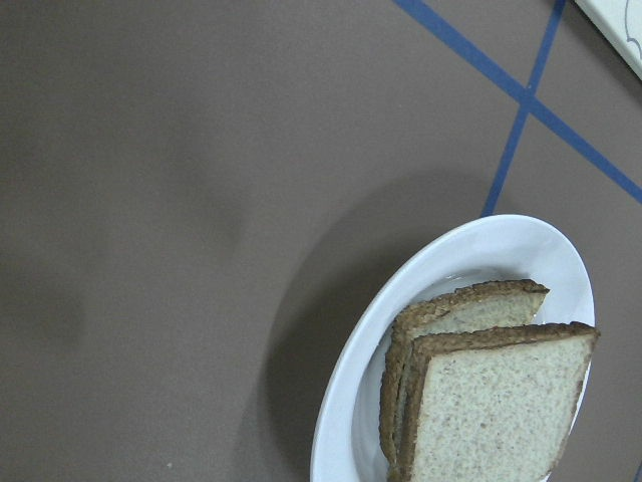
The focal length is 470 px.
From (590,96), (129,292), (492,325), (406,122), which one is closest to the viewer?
(129,292)

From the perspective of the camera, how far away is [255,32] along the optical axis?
0.19 metres

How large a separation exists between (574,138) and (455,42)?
0.412 ft

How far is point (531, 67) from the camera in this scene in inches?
10.82

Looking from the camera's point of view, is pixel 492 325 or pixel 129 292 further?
pixel 492 325

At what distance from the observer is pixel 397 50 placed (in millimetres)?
224

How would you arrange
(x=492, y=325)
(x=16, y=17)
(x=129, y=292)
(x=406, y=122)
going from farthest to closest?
1. (x=492, y=325)
2. (x=406, y=122)
3. (x=129, y=292)
4. (x=16, y=17)

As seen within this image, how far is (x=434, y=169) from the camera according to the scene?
25.1 centimetres

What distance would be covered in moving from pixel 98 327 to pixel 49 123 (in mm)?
76

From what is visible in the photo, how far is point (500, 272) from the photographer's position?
270mm

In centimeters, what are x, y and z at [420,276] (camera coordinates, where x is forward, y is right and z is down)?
(22.6, 4.8, 1.6)

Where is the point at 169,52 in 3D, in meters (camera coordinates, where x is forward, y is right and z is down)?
(0.172, -0.056, -0.070)

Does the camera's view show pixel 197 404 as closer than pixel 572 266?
Yes

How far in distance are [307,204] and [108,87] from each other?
0.304 ft

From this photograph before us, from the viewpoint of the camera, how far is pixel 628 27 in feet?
1.02

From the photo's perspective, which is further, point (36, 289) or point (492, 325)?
point (492, 325)

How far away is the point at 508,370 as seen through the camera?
234mm

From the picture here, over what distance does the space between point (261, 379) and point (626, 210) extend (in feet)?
1.04

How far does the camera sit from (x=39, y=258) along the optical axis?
0.16 m

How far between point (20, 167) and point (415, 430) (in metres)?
0.20

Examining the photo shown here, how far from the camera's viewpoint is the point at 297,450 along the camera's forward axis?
240 mm

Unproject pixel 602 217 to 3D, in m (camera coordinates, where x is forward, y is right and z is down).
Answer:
(0.348, 0.210, -0.020)

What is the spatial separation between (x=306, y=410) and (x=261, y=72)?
163 mm
